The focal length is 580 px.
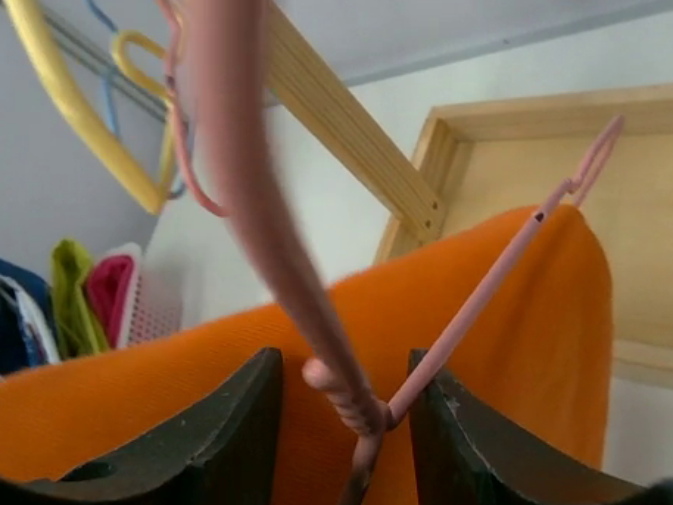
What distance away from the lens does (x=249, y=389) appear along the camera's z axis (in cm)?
11.0

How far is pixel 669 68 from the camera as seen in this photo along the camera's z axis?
52.4 cm

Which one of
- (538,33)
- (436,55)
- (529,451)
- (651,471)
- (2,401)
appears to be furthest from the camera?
(436,55)

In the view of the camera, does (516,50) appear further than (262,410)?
Yes

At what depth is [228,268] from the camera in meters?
0.79

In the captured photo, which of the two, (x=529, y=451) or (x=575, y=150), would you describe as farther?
(x=575, y=150)

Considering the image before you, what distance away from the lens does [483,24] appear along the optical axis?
0.68 meters

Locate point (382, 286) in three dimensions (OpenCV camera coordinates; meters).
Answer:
(0.015, 0.011, 0.182)

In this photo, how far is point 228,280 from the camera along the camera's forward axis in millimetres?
778

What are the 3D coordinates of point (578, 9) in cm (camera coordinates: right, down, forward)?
(25.8, -25.9, 61.5)

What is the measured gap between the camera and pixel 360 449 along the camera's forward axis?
149 millimetres

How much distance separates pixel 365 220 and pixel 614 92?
0.29 meters

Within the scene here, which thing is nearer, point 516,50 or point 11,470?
point 11,470

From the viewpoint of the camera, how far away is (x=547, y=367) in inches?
8.30

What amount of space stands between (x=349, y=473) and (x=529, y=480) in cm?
9.1

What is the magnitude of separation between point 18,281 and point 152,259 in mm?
311

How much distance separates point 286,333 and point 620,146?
46.2 cm

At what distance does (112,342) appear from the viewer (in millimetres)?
685

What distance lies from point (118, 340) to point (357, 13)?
1.596 ft

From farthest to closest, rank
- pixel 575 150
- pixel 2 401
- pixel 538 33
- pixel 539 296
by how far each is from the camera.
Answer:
pixel 538 33 → pixel 575 150 → pixel 539 296 → pixel 2 401

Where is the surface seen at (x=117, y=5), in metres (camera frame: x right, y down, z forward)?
(-0.307, -0.346, 0.833)

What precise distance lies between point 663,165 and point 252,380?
0.48m

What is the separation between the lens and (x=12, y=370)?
62.6 centimetres
